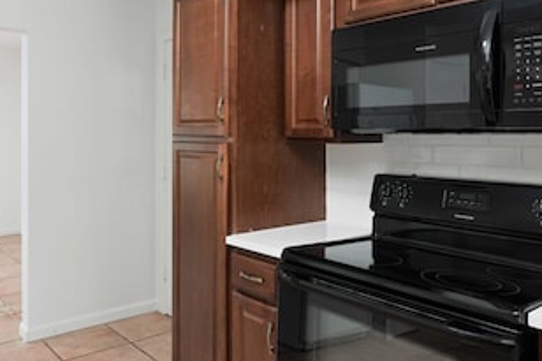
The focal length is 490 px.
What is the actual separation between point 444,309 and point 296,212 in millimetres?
1053

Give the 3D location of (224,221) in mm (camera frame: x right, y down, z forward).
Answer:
(-222, 176, 2211)

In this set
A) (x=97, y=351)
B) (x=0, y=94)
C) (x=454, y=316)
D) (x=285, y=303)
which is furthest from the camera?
(x=0, y=94)

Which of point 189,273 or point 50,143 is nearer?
point 189,273

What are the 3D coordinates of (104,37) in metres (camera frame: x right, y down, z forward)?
(-1.19, -1.03, 3.27)

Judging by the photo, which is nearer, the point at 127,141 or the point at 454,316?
the point at 454,316

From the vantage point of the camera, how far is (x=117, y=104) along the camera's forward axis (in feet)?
11.1

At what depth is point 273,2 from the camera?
2.25 metres

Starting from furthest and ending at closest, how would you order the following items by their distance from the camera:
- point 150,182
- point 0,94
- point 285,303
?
1. point 0,94
2. point 150,182
3. point 285,303

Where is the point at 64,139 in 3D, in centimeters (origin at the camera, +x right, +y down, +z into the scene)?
(-142, -27, 312)

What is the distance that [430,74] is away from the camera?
6.02 ft

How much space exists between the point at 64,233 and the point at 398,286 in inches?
93.4

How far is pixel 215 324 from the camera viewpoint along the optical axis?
231cm

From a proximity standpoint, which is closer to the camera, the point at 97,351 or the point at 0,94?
the point at 97,351

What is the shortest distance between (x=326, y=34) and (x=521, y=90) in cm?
82

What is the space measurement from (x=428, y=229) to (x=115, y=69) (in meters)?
2.31

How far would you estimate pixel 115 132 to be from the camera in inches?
134

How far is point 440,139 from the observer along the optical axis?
2.25 m

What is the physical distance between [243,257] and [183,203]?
47cm

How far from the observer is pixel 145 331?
11.1 ft

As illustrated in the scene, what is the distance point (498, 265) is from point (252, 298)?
89 cm

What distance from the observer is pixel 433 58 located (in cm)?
182

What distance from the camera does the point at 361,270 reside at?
171 cm
